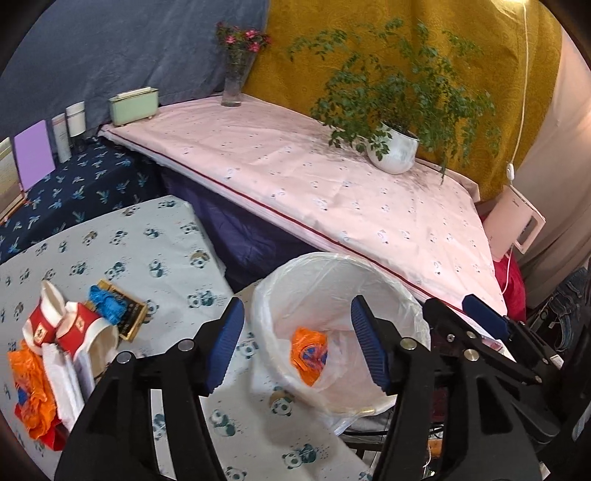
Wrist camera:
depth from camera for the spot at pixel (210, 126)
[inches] 24.7 in
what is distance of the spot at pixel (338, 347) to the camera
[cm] 46.2 cm
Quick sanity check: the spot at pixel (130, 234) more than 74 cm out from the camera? no
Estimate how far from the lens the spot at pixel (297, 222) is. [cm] 37.8 cm
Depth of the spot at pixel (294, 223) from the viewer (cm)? 37.9 cm
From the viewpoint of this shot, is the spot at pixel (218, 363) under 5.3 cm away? no
